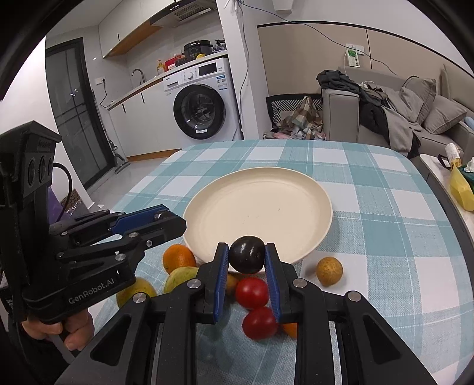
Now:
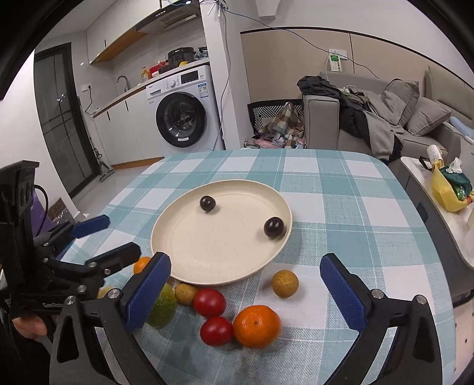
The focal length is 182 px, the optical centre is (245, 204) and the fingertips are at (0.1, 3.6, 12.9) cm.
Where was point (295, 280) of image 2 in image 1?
[340, 267]
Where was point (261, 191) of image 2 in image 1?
[296, 178]
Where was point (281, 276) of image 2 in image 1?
[327, 262]
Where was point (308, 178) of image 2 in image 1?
[338, 169]
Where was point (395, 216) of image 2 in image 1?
[422, 209]
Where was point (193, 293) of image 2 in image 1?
[234, 282]
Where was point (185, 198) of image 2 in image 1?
[216, 184]
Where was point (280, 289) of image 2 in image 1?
[326, 275]
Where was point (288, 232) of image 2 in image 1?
[330, 220]
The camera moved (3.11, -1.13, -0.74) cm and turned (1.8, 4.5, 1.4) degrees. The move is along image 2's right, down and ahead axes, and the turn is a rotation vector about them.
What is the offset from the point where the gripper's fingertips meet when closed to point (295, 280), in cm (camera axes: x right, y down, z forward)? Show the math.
In image 1: (340, 267)
Lens distortion: too large to triangulate
Estimated depth ~ 15.7 cm
Right of the camera ~ 4.7 cm
Down from the camera ~ 7.2 cm
Offset = (right, down, depth) - fingertips = (4.7, 7.2, 15.7) - (0.1, 3.6, 12.9) = (4.6, 3.6, 2.8) cm
Between the fingers? no
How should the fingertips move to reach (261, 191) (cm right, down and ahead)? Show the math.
In image 1: (296, 178)
Lens distortion: too large to triangulate
Estimated depth ~ 28.8 cm
Right of the camera ~ 2.6 cm
Down from the camera ~ -2.2 cm
Offset = (right, down, depth) - fingertips = (2.6, -2.2, 28.8) - (0.1, 3.6, 12.9) = (2.5, -5.8, 15.9) cm
Between the fingers? no
